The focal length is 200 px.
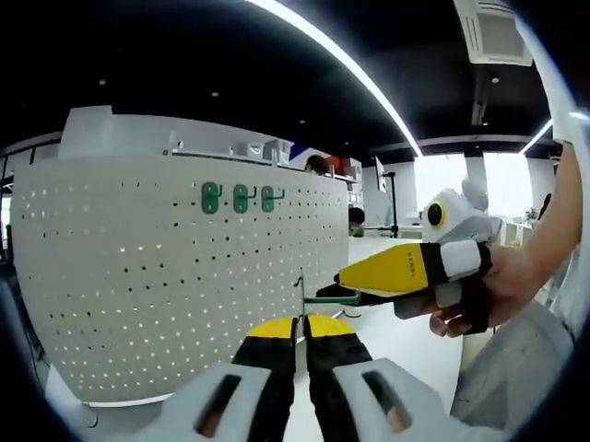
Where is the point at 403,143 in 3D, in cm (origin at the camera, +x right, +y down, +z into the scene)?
(274.6, -213.1, 422.0)

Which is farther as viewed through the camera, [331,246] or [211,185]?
[331,246]

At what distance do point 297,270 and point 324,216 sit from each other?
0.452ft

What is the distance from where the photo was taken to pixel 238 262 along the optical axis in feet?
0.942

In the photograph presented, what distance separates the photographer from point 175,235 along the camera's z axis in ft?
0.712

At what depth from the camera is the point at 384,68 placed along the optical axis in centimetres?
187.8

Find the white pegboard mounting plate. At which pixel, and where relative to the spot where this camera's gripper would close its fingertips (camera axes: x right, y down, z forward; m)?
(138, 276), offset (-0.195, 0.014, 0.053)

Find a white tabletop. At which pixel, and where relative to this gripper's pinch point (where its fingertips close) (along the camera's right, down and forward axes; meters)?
(396, 336), offset (0.236, 0.212, 0.237)

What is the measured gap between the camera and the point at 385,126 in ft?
11.589

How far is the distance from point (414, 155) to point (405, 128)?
216.9 centimetres

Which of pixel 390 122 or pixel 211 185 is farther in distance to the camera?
pixel 390 122

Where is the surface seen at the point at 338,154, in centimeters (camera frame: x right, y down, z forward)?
(107.2, -185.1, 479.1)

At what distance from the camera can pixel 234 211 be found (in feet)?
0.923

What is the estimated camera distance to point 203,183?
0.243 meters

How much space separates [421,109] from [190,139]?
4084 mm

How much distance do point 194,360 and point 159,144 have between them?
2772 millimetres

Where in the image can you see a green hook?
(323, 299)

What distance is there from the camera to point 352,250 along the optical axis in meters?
1.390

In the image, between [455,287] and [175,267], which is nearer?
[455,287]

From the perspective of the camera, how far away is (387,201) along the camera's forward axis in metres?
4.983
